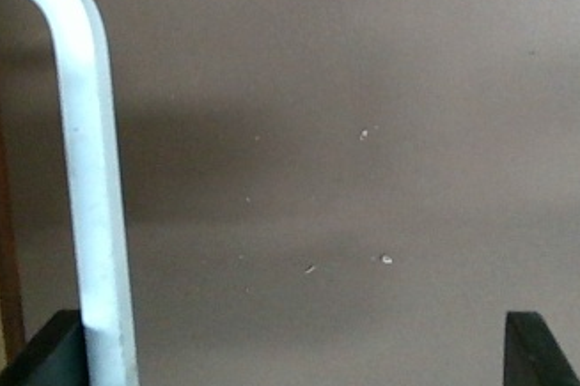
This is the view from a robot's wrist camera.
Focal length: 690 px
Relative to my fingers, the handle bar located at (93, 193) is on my left.
